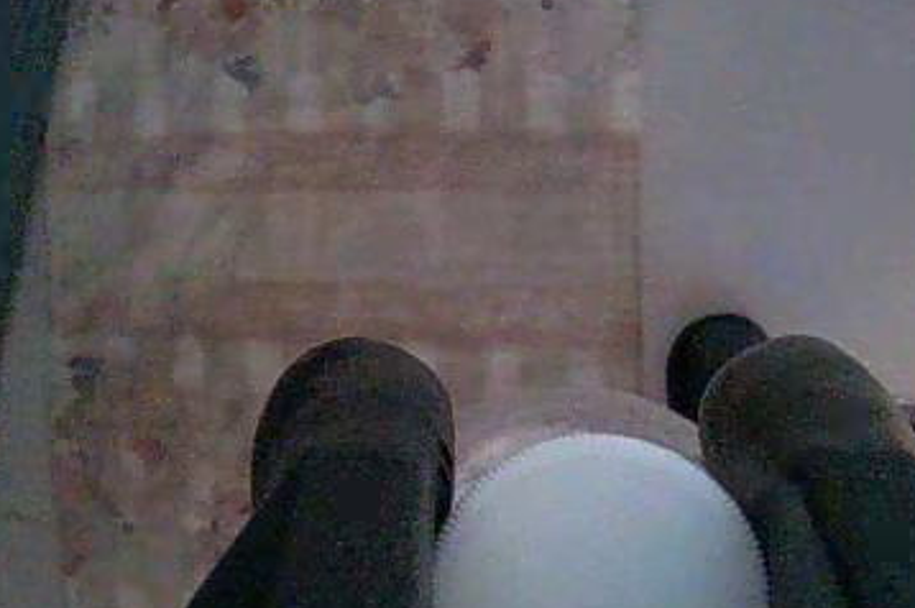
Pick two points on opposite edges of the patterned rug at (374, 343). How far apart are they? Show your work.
Actual span ≈ 37.6 cm
Edge pixels: (56, 352), (636, 337)
Apparent span = sqrt((636 - 56)^2 + (352 - 337)^2) = 580 px
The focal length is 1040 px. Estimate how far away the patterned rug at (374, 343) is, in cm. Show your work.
Distance = focal length * actual span / apparent span = 1040 * 37.6 / 580 = 67.4 cm
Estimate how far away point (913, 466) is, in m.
0.08
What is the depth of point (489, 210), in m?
0.63
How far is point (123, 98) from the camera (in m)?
0.65
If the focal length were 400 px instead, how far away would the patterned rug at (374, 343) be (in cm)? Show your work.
Distance = focal length * actual span / apparent span = 400 * 37.6 / 580 = 25.9 cm
